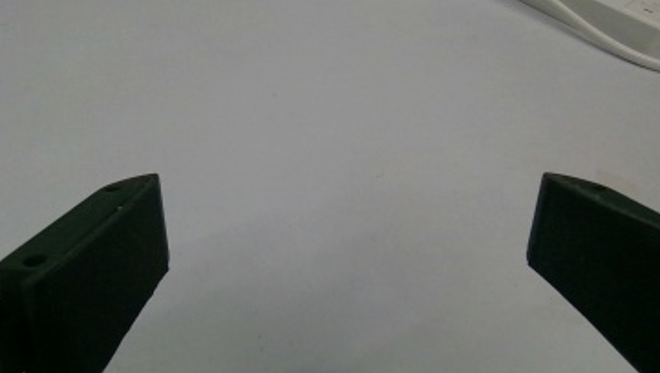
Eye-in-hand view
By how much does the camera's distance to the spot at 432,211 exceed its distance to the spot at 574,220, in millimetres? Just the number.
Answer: 100
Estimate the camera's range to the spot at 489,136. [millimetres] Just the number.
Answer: 224
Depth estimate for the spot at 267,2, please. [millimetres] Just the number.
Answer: 291
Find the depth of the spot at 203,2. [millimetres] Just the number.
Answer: 282
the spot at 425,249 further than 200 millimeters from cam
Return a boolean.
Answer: False
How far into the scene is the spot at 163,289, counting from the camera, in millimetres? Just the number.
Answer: 147
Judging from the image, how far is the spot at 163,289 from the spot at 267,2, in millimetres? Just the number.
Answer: 226
